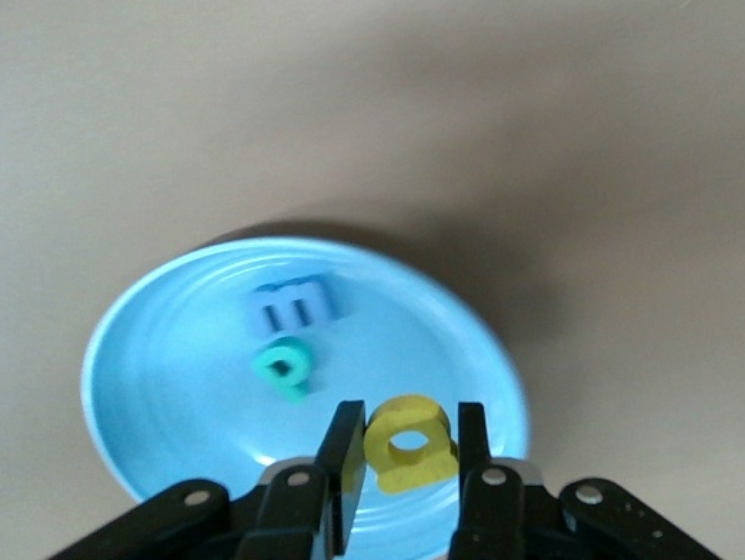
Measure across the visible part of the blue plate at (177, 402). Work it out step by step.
Physical size ≈ 17.8 cm
Opposite edges: (81, 390), (489, 333)
Size in the image = √((489 - 81)² + (390 - 333)²) = 412 px
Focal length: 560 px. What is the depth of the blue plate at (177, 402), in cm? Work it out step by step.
Depth = focal length × physical size / size in the image = 560 × 17.8 / 412 = 24.2 cm
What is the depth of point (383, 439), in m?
0.149
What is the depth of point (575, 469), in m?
0.281
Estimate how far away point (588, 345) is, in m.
0.251
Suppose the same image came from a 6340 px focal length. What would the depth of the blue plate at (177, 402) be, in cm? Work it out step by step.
Depth = focal length × physical size / size in the image = 6340 × 17.8 / 412 = 273.9 cm
